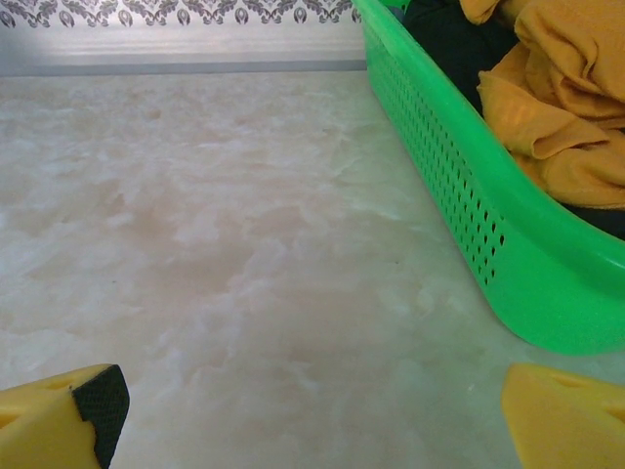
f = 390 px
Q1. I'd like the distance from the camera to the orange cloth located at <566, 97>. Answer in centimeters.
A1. ~19.1cm

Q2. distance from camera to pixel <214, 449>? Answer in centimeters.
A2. ~15.7cm

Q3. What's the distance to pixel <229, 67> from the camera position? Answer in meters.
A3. ~0.408m

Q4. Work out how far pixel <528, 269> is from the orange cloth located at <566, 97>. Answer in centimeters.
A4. ~10.5cm

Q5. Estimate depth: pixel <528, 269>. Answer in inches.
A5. ~5.8in

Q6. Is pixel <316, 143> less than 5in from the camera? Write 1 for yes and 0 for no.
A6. 0

